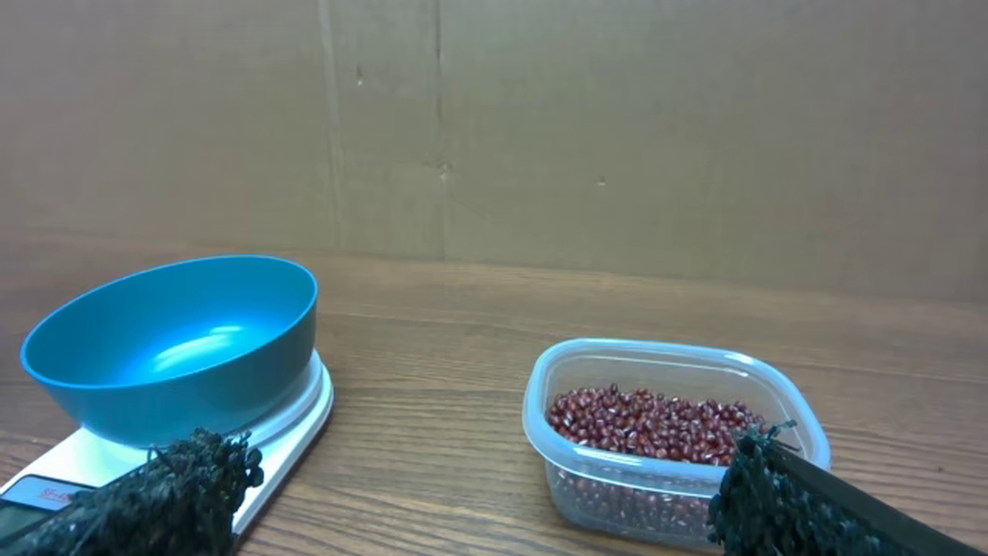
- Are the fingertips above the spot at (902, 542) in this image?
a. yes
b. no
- a. yes
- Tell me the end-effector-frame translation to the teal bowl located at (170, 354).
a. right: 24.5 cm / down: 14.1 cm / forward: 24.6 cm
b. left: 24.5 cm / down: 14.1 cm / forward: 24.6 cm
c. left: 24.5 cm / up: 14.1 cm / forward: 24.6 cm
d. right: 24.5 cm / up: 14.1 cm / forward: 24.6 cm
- b. left: 24.5 cm / down: 14.1 cm / forward: 24.6 cm
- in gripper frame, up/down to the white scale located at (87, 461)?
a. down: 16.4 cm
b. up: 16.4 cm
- a. down: 16.4 cm
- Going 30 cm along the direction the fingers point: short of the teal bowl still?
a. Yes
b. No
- b. No
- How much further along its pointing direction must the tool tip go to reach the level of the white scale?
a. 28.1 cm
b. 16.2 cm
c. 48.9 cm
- b. 16.2 cm
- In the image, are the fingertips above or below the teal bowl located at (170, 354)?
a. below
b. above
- a. below
